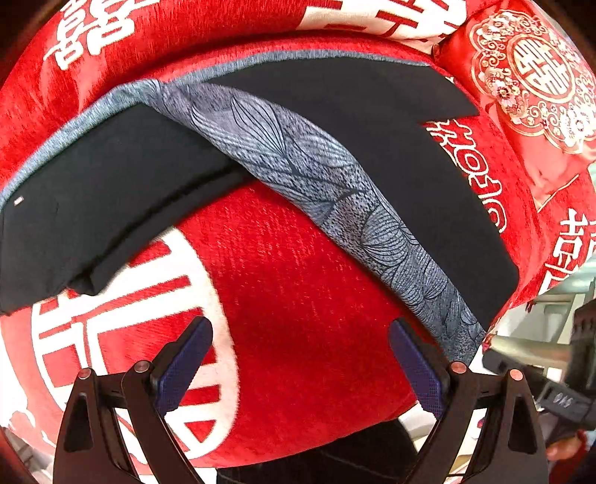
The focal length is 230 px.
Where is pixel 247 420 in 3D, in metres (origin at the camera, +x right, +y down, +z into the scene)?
(-0.042, 0.131, 0.143)

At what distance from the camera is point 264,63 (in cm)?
18.6

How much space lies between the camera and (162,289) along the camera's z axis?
148mm

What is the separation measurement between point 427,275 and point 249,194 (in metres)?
0.153

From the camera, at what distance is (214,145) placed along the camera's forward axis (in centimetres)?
15.8

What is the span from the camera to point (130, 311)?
141mm

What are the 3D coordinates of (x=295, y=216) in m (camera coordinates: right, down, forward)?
(-0.004, -0.029, 0.172)

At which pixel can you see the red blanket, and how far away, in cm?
(298,283), 16.4 cm

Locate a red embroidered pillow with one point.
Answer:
(529,75)

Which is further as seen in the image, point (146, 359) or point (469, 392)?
point (146, 359)

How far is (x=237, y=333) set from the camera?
0.153 meters

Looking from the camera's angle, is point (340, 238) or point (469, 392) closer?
point (469, 392)

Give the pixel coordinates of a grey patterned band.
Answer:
(298,156)

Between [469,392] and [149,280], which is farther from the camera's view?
[149,280]

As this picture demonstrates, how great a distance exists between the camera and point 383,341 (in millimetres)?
167

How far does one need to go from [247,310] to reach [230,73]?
23.4 cm

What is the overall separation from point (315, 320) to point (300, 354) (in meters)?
0.028

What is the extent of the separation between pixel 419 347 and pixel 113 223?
0.696 ft

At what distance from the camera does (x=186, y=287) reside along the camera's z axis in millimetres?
152

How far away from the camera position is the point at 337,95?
0.612ft
